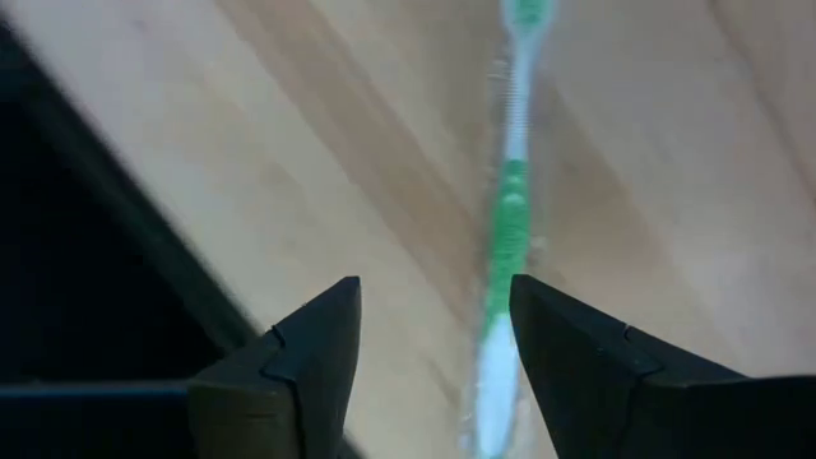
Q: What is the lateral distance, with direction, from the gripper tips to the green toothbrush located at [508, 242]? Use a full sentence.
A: The arm's lateral step to align the jaws with the green toothbrush located at [508, 242] is 23 millimeters right.
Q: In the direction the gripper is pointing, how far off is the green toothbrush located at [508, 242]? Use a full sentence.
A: Measured along the approach axis, the fingertips are short of the green toothbrush located at [508, 242] by 32 millimeters.
